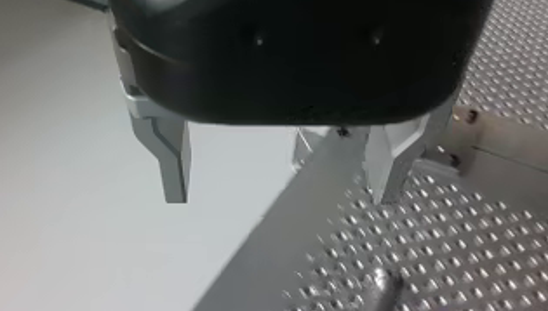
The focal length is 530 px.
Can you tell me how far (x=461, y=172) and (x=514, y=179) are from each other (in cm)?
4.4

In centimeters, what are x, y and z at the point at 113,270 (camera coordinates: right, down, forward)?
(-33.8, 24.2, 109.6)

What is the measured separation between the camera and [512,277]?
1.292ft

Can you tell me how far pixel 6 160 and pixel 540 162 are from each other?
1.250 meters

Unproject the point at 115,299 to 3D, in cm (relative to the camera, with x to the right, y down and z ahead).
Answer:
(-31.8, 29.0, 104.3)

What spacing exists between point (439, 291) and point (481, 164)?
0.157 metres

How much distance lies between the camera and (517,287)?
1.269 ft

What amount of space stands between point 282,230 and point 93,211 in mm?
916

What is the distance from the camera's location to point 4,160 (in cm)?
133.0

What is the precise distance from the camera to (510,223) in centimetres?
43.5

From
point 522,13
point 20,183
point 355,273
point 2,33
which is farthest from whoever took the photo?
point 2,33

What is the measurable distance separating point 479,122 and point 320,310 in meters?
0.282

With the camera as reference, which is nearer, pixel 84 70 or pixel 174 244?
pixel 174 244

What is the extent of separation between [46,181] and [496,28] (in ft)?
3.446

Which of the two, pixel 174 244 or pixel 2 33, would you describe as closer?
pixel 174 244

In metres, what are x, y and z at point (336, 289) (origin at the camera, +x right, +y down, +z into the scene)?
(0.044, 0.094, 0.372)

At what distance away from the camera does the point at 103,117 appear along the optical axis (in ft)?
4.946

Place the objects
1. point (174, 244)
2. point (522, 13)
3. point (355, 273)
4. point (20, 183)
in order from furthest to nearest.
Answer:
point (20, 183) → point (174, 244) → point (522, 13) → point (355, 273)

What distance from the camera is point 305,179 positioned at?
17.93 inches

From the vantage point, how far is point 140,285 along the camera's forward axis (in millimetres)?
1078

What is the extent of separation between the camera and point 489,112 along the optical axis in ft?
1.817

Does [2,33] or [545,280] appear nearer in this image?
[545,280]

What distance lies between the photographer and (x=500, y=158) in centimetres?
49.7
